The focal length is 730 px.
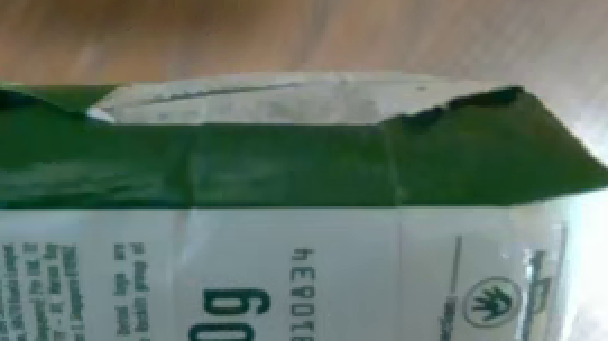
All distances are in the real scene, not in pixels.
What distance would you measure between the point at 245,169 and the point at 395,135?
1.3 cm

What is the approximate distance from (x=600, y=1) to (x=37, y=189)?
0.15 metres

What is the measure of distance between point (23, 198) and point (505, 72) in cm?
14.5

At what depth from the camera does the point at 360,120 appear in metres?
0.06

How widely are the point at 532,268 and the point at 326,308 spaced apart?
0.63 inches

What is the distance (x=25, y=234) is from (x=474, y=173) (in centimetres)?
3.4

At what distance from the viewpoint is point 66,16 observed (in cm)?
16.5

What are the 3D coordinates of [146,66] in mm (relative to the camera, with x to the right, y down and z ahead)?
(-38, -25, 171)

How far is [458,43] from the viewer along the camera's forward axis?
174mm

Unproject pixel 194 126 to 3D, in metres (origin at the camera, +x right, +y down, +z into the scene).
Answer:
(-0.009, -0.004, 0.060)

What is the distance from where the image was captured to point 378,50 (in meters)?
0.17

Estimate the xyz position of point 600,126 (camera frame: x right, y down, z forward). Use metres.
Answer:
(0.072, -0.011, 0.185)

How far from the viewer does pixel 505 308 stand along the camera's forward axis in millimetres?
58

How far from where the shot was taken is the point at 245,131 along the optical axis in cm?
5.9

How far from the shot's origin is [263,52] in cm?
17.2

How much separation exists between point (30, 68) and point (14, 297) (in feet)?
0.42

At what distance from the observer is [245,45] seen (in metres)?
0.17

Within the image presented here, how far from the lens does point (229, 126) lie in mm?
60
